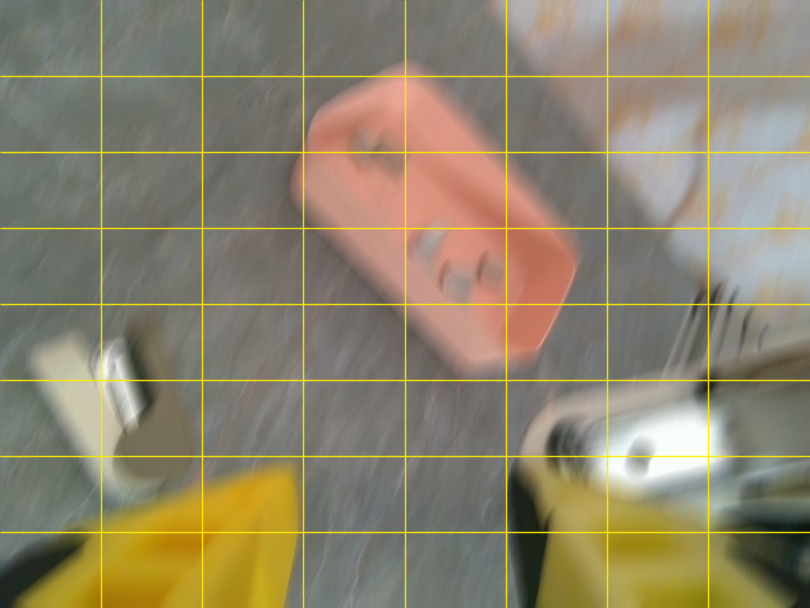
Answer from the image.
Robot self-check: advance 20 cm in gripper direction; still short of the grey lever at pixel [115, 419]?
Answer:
No
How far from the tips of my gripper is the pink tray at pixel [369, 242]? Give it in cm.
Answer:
19.7 cm
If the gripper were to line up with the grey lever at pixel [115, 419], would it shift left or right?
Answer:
Left
